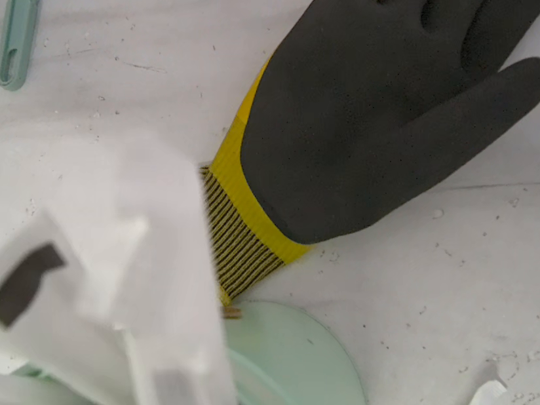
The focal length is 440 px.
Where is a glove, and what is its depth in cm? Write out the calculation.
Location: (387, 93)
Endpoints: (297, 22), (467, 160)
Size in the image = sqrt((467 - 297)^2 + (160 - 22)^2) = 219 px
Real size ≈ 10.6 cm
Depth = focal length * real size / size in the image = 440 * 10.6 / 219 = 21.3 cm
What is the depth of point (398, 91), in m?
0.215
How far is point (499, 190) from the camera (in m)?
0.213
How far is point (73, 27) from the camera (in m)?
0.305
